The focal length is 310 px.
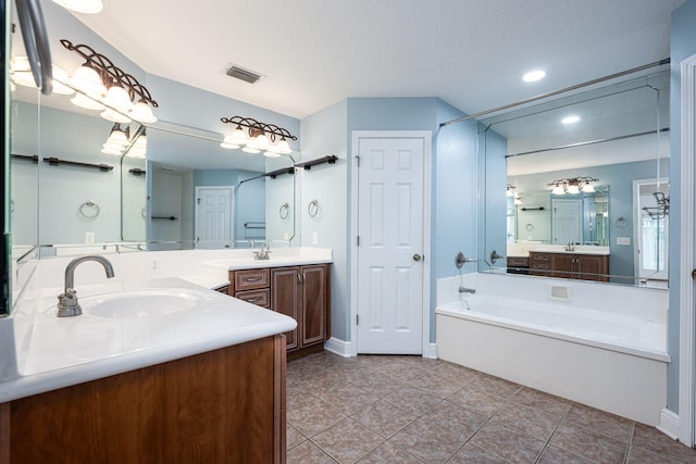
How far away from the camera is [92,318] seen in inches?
39.3

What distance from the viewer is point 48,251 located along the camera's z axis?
1731 mm

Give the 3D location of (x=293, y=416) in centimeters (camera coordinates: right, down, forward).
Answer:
(-34, 114, 194)

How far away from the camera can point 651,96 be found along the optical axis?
2.39m

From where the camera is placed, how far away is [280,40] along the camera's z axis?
2.07m

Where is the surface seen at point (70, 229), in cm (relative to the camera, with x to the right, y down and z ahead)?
(-159, -1, 179)

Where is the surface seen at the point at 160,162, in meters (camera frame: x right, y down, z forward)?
(-1.43, -0.53, 2.40)

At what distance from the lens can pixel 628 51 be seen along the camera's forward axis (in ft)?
7.15

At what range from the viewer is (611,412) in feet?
6.45

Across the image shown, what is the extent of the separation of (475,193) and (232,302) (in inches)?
112

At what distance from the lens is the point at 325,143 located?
3180 millimetres

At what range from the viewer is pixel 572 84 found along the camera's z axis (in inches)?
104

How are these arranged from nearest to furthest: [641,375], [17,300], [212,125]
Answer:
[17,300], [641,375], [212,125]

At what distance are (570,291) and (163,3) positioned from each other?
362cm

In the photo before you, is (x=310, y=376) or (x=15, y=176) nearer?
(x=15, y=176)

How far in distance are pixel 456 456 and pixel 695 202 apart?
1.82 meters

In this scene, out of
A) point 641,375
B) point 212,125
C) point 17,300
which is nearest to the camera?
point 17,300

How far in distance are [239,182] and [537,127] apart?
2.88 meters

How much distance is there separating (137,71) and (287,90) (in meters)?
1.12

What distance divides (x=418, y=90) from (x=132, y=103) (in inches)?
85.9

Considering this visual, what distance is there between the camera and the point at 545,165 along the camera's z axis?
305cm

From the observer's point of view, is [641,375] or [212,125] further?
[212,125]
